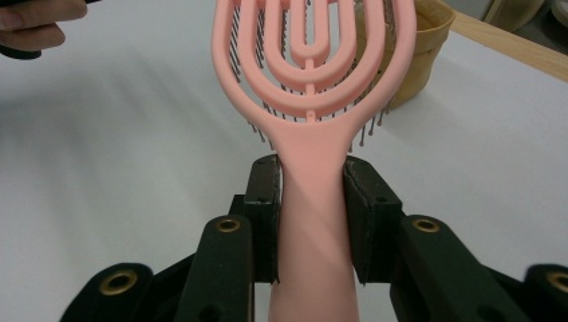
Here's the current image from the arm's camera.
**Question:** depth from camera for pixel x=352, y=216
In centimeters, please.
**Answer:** 7.4 centimeters.

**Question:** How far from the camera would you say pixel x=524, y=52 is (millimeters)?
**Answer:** 353 millimeters.

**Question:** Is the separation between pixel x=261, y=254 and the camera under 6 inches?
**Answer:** Yep.

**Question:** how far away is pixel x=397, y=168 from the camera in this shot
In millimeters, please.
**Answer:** 229 millimeters.

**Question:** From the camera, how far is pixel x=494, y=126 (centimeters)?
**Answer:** 25.5 centimeters.

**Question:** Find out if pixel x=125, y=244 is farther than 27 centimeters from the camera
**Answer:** Nope.

